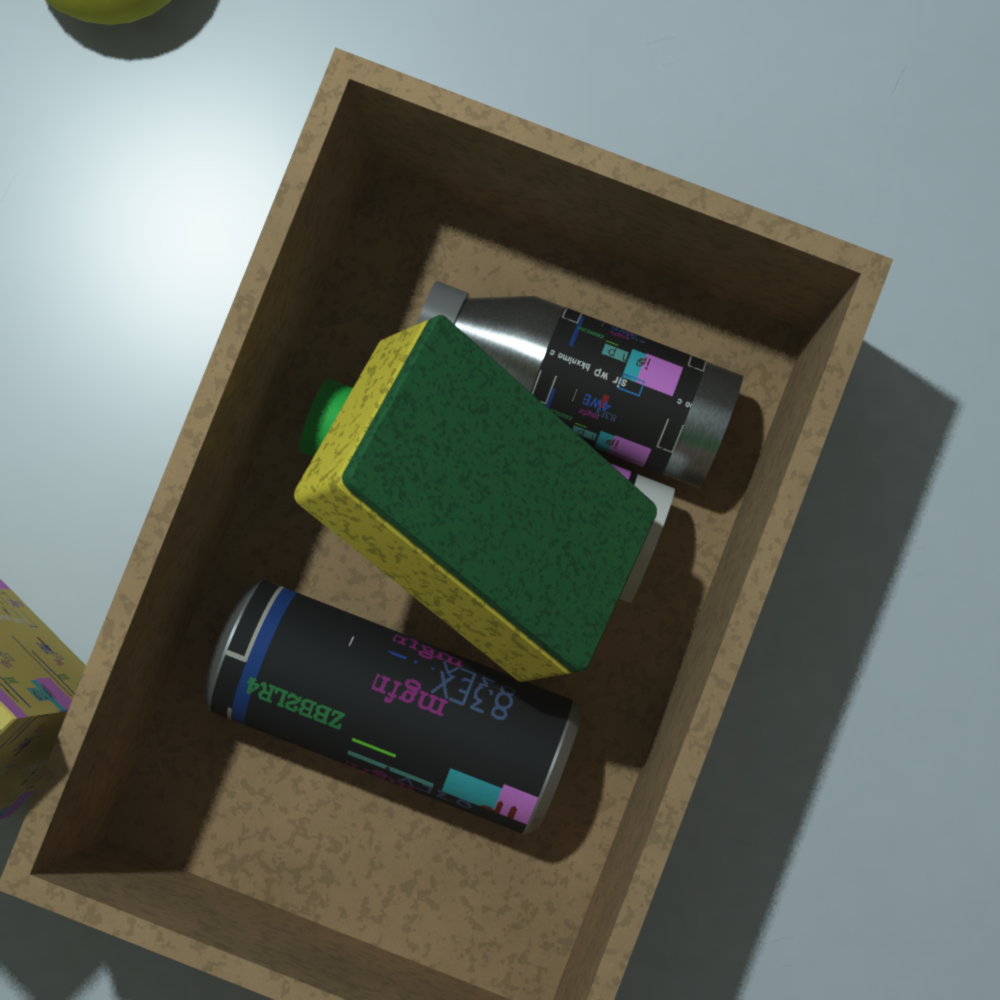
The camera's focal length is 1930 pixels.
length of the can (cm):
13.3
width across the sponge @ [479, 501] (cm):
7.8
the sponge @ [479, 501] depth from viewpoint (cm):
63.2
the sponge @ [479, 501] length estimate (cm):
11.5
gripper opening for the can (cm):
5.2
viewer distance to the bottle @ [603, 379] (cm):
71.1
